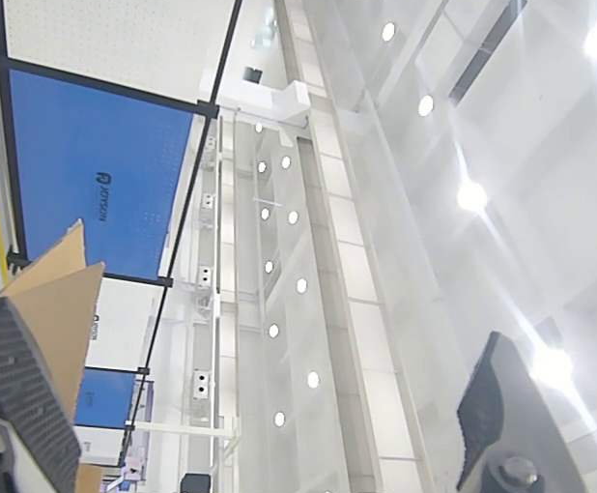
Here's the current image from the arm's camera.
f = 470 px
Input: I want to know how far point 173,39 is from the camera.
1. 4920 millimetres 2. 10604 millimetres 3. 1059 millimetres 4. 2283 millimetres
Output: 4. 2283 millimetres
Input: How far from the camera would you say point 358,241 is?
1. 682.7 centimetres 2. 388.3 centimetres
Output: 1. 682.7 centimetres
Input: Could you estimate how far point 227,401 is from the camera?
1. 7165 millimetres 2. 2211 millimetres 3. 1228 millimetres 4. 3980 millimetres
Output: 1. 7165 millimetres
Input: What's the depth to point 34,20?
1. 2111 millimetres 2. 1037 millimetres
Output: 1. 2111 millimetres
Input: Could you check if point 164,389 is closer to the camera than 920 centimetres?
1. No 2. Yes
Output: 2. Yes
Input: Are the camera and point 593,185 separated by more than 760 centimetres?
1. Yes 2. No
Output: 2. No
